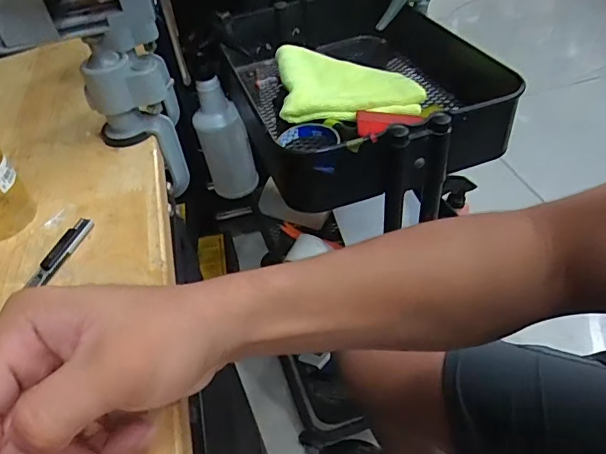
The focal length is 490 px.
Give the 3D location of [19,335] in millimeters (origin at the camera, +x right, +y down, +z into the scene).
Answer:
(-116, 44, 194)

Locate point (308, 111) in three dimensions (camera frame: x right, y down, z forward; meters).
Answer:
(0.007, -0.154, 0.660)

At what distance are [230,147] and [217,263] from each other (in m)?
0.519

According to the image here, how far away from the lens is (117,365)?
0.184 metres

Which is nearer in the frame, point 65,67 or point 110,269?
point 110,269

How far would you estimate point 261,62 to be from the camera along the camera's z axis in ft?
2.723

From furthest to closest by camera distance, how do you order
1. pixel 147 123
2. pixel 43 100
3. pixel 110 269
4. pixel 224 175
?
1. pixel 224 175
2. pixel 43 100
3. pixel 147 123
4. pixel 110 269

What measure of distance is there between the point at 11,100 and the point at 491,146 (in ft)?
1.773

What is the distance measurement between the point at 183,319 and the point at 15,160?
31.9 cm

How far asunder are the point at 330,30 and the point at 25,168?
1.918 feet

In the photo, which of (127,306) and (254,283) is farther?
(254,283)

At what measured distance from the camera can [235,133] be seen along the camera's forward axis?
81.4cm

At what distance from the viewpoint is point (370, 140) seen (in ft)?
1.699

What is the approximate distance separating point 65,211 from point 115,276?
0.309 feet

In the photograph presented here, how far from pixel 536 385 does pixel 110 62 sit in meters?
0.534

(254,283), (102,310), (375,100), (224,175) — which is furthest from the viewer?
(224,175)

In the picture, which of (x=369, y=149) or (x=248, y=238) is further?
(x=248, y=238)

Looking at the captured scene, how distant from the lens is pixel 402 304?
11.73 inches

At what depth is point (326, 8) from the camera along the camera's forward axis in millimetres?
805

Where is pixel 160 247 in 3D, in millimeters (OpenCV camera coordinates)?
(-99, 14, 338)

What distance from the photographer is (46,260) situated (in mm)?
328

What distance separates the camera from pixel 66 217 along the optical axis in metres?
0.371

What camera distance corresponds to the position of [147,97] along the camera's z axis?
41.6cm
